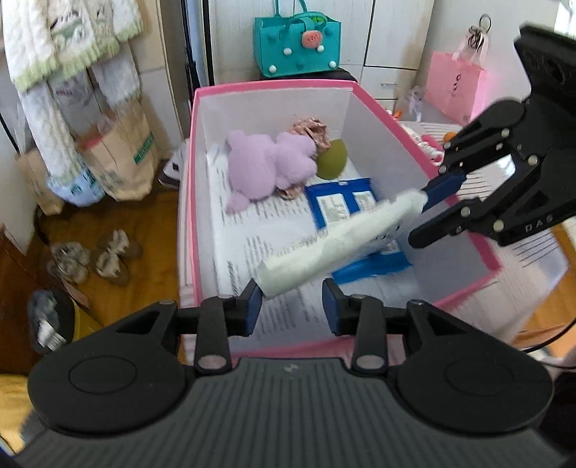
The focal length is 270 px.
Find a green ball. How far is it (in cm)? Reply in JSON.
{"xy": [331, 162], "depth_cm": 31.4}
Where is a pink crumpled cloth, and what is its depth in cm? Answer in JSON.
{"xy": [311, 130], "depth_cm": 30.2}
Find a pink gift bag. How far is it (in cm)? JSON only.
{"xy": [455, 86], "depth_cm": 81.8}
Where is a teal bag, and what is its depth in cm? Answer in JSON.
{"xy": [297, 43], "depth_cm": 72.4}
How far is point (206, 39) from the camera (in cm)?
60.7
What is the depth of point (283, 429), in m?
0.037
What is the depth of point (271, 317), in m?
0.220
